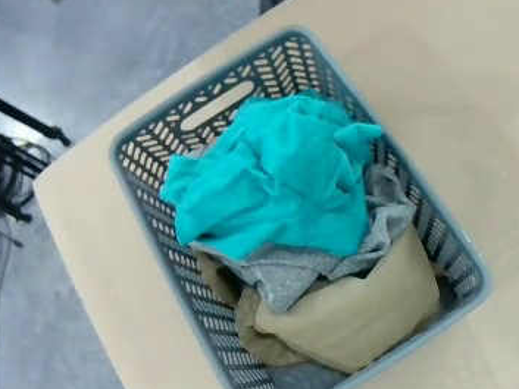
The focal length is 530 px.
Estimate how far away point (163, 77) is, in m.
1.68
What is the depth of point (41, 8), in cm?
191.9
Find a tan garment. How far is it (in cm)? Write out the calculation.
Position in the image: (347, 322)
Opposite edges: (292, 345), (433, 273)
Span in pixels = √((433 − 292)² + (345 − 273)²) = 158 px
Physical span ≈ 13.7 cm
Distance = focal length × physical span ÷ span in pixels = 530 × 13.7 ÷ 158 = 46.0 cm
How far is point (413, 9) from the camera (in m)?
0.60
